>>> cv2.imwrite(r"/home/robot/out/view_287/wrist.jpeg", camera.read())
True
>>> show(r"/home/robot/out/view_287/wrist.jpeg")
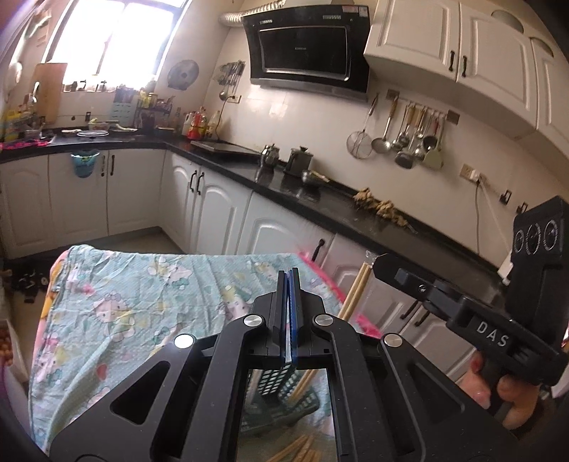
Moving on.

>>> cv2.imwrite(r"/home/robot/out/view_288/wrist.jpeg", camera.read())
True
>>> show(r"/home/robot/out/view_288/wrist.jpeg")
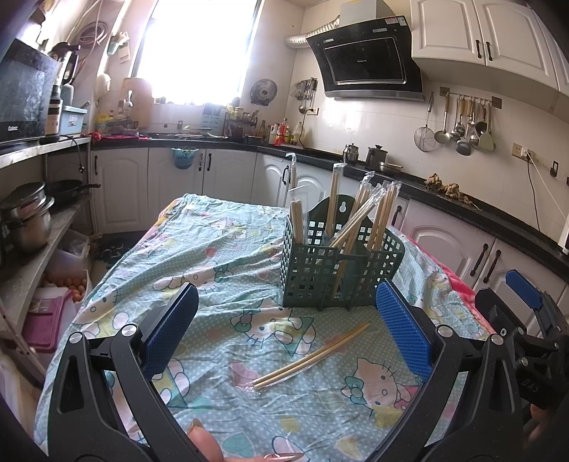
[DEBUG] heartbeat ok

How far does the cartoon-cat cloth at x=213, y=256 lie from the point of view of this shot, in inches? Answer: 15.8 in
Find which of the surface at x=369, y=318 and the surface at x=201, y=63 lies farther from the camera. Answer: the surface at x=201, y=63
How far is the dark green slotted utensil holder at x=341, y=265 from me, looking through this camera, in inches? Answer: 11.4 in
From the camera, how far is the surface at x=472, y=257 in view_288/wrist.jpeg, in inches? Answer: 21.9 in
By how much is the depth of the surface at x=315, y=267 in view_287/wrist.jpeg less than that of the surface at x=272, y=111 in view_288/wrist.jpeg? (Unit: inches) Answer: 52.3 in
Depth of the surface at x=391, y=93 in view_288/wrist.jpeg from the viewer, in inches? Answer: 45.2 in
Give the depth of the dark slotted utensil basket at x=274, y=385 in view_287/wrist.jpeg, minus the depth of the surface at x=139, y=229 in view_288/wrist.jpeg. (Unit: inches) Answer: -42.3 in
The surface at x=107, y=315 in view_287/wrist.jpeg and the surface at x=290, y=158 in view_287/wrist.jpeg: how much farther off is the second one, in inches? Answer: 35.4 in
